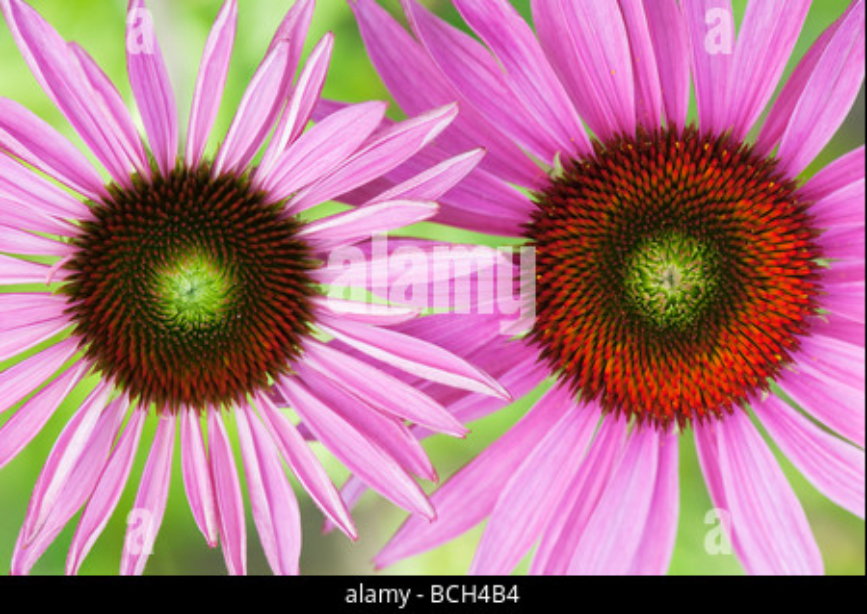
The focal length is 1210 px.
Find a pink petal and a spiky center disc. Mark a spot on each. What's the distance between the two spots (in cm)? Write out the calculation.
Pink petal: pixel (474, 486), depth: about 14.7 cm
Spiky center disc: pixel (671, 276), depth: about 13.7 cm
Offset across the image: about 3.3 cm
Depth offset = 14.7 - 13.7 = 1.0 cm
Straight-line distance = sqrt(offset across the image^2 + depth offset^2) = sqrt(3.3^2 + 1.0^2) = 3.4 cm
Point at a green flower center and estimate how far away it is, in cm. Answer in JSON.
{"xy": [671, 280], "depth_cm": 13.7}
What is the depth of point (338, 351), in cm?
13.9
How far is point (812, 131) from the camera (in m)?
0.138
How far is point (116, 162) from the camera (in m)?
0.128
